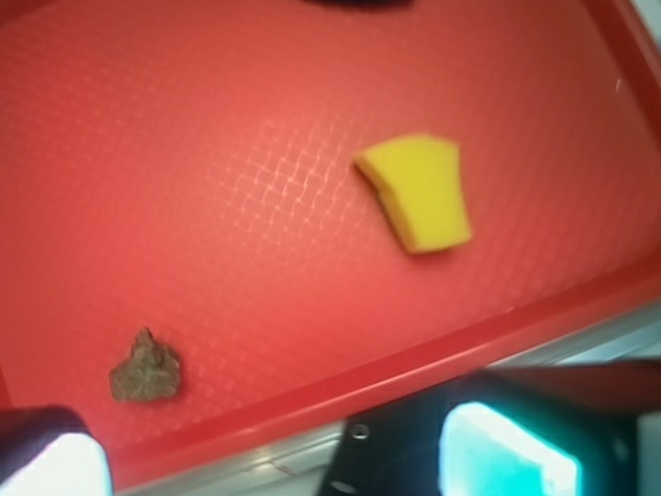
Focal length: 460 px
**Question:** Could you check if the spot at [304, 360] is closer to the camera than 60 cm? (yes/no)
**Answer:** yes

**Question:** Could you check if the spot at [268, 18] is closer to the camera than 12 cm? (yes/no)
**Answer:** no

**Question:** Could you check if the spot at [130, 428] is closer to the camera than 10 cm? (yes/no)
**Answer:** no

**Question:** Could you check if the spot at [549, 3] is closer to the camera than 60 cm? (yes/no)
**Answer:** yes

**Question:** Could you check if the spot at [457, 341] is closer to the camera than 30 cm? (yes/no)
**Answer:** yes

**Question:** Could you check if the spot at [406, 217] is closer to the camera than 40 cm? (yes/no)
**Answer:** yes

